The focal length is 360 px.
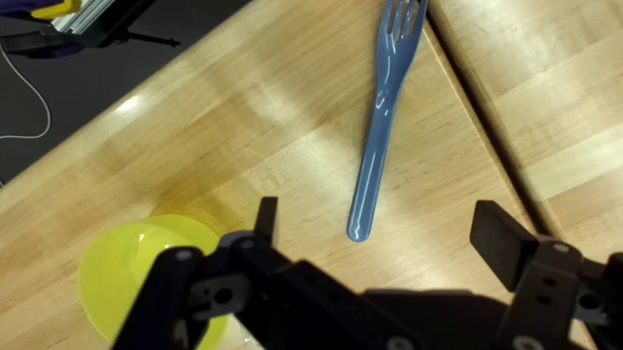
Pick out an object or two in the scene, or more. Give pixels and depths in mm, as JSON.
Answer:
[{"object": "yellow bowl", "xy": [112, 277], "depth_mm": 293}, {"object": "blue-grey fork", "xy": [382, 127], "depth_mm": 243}]

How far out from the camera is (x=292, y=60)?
24.8 cm

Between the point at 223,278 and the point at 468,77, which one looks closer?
the point at 223,278

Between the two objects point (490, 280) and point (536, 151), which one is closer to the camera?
point (536, 151)

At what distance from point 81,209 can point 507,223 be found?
1.068 feet

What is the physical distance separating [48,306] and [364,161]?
335 mm

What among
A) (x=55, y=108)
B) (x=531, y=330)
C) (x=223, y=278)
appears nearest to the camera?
(x=531, y=330)

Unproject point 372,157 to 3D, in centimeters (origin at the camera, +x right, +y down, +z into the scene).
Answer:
(4.2, -1.3, 24.9)

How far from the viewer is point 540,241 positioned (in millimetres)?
123

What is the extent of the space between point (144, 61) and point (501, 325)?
4.718 ft

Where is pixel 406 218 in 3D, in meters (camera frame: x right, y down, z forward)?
(0.069, 0.031, 0.263)

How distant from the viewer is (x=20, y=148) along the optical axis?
148.8cm

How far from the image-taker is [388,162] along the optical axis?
25.5 cm

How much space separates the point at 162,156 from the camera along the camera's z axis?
0.283 meters

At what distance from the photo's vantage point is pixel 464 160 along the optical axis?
246mm

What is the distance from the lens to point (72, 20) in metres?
0.304

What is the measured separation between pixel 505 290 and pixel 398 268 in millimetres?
78

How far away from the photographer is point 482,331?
8.4 centimetres
